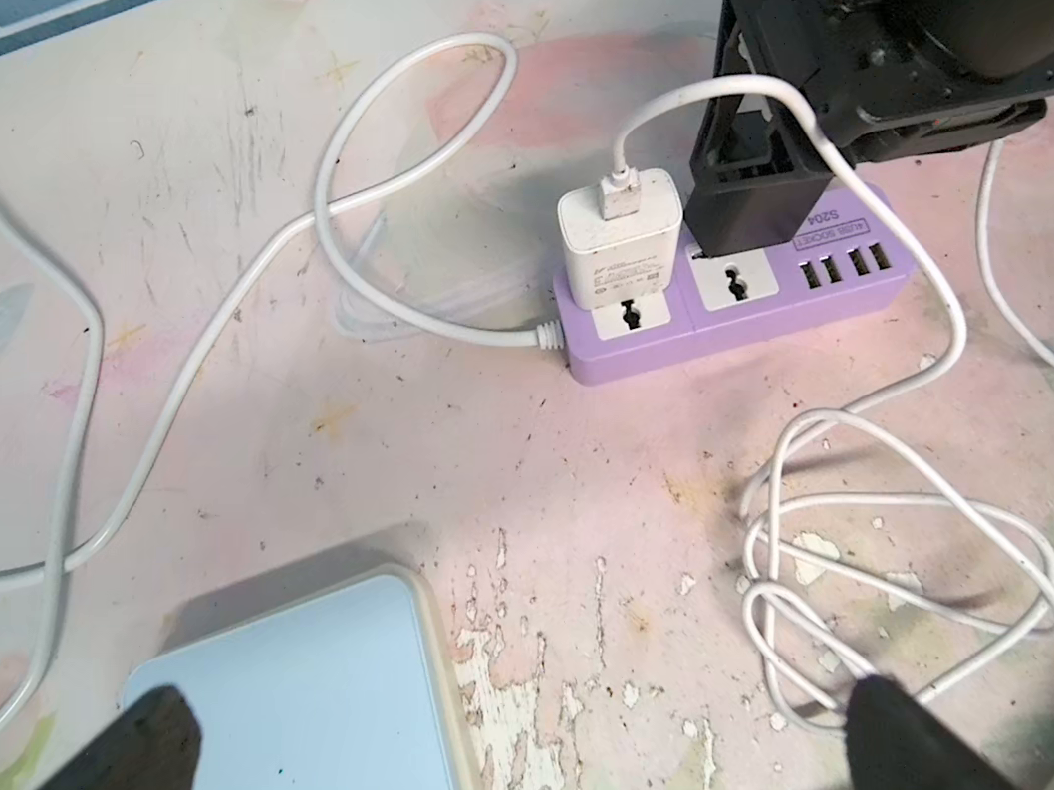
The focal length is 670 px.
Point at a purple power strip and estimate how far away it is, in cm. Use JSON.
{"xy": [834, 290], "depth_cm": 28.8}
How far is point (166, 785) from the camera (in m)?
0.08
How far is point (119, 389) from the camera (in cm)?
35.8
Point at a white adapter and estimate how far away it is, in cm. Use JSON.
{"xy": [622, 249], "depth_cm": 24.4}
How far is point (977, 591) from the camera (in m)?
0.27
